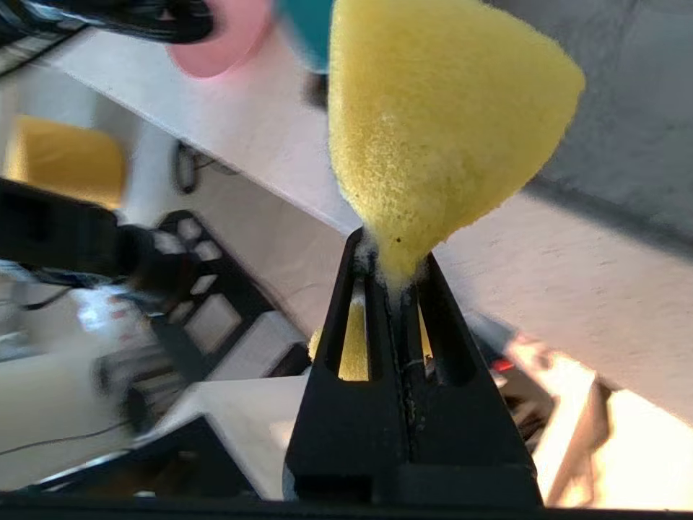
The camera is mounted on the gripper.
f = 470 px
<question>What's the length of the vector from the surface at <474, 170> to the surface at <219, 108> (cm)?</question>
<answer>Approximately 53.8 cm.</answer>
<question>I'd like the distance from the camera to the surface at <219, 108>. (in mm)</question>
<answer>573 mm, roughly.</answer>
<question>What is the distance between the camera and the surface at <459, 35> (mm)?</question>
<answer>I'd estimate 96 mm.</answer>
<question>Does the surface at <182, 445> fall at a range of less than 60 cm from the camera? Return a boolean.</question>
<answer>true</answer>
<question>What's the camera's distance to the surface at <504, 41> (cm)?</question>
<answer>Approximately 9.7 cm.</answer>
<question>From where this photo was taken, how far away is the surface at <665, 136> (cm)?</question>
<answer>The camera is 48.9 cm from the surface at <665, 136>.</answer>
